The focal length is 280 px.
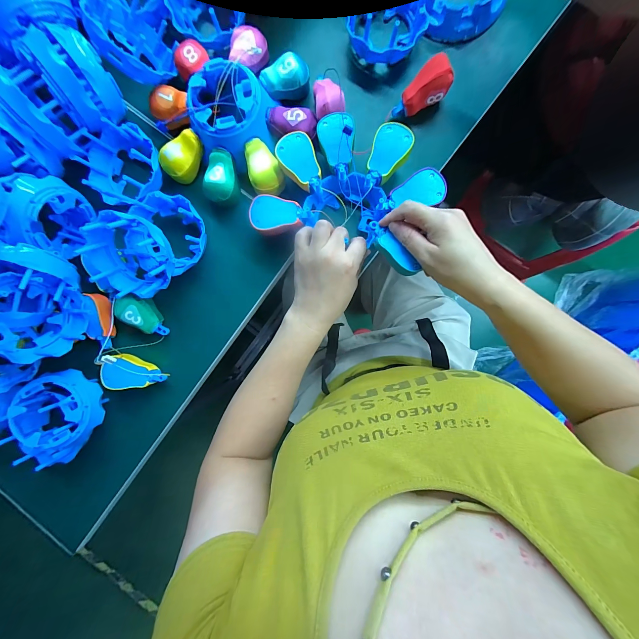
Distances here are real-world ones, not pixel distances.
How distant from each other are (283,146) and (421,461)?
14.78 inches

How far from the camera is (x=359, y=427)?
0.25 metres

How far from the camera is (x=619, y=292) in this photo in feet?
3.11

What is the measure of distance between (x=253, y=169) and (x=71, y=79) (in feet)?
0.76

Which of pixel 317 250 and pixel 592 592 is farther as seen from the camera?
pixel 317 250

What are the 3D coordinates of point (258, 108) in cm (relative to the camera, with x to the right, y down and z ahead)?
(-7.8, -27.2, 35.5)

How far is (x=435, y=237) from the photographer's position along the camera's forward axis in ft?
0.91

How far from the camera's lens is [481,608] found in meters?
0.14

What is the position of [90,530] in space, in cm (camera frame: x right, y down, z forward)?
(-34.8, 32.1, 42.0)

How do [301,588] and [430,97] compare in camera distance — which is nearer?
[301,588]

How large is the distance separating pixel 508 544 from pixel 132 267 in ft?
1.57

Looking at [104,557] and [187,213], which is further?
[104,557]

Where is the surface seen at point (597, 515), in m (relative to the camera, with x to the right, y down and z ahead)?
(0.159, 0.112, 0.158)

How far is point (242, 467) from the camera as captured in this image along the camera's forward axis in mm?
308

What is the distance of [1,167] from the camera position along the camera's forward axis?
364mm

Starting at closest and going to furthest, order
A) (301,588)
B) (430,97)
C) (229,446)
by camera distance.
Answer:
1. (301,588)
2. (229,446)
3. (430,97)

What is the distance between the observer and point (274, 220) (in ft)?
1.17

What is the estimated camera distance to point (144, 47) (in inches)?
15.80

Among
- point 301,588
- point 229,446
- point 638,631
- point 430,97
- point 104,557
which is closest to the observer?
point 638,631

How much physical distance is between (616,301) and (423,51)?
1.06 metres

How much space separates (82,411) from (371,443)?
0.39 metres

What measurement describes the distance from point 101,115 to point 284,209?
0.905 feet

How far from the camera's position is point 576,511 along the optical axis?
0.16m
